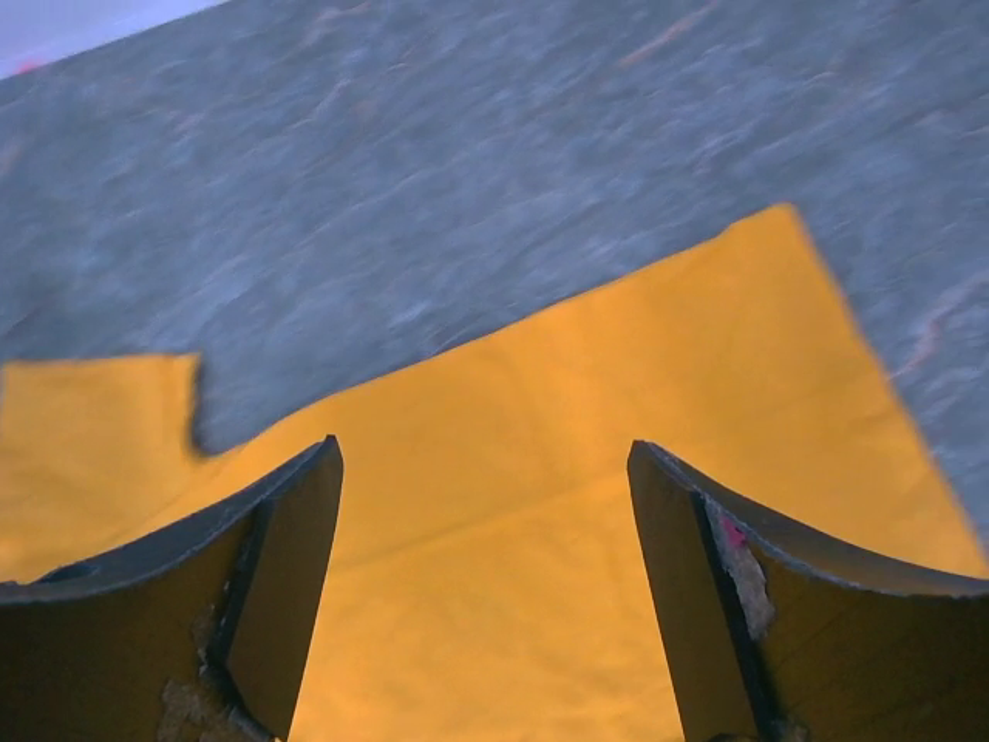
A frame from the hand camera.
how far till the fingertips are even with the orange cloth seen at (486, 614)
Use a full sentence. The axial distance from the jaws to the orange cloth seen at (486, 614) is 3.9cm.
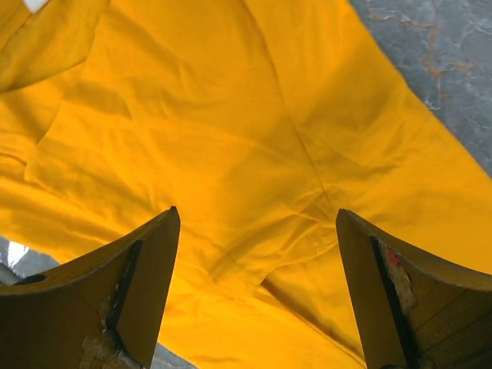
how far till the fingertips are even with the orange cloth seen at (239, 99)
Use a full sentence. The axial distance from the jaws to the orange cloth seen at (239, 99) is 6.9cm.
